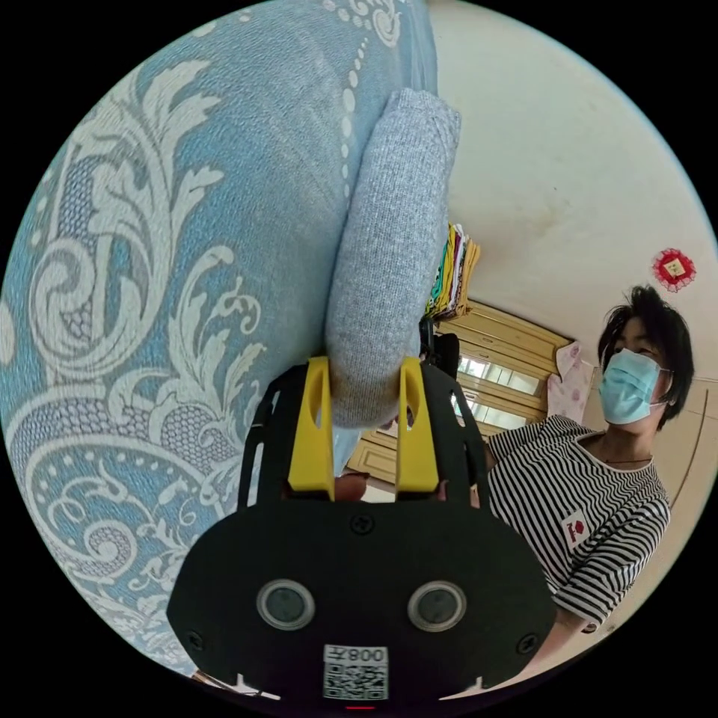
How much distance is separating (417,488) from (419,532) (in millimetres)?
19

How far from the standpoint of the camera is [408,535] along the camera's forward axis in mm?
44

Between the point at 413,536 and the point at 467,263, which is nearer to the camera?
the point at 413,536

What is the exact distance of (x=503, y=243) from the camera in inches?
35.17

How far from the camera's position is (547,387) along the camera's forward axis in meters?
1.752

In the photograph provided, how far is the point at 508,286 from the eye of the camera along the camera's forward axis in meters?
1.343

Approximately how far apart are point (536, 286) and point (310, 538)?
1.814m

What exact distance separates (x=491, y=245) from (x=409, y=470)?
1.369 m

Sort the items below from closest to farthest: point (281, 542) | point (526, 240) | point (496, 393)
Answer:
point (281, 542) < point (526, 240) < point (496, 393)

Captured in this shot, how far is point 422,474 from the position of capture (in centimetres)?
6.6

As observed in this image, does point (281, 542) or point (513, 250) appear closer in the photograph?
point (281, 542)

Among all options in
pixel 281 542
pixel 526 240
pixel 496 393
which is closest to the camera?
pixel 281 542

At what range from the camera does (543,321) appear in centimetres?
164.5

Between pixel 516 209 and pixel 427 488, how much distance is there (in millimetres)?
1134

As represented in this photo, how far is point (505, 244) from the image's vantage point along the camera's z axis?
89.0 centimetres

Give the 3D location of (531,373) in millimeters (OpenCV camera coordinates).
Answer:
(1822, 79, 1810)

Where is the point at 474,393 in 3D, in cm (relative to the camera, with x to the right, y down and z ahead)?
(121.2, 29.3, 204.4)

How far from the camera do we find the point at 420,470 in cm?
6.7

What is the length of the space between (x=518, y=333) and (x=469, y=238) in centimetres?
154.0

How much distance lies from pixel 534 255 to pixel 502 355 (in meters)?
1.259

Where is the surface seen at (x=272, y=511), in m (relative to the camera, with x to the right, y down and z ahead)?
(-0.025, 0.041, 0.048)

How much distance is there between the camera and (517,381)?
1882 millimetres
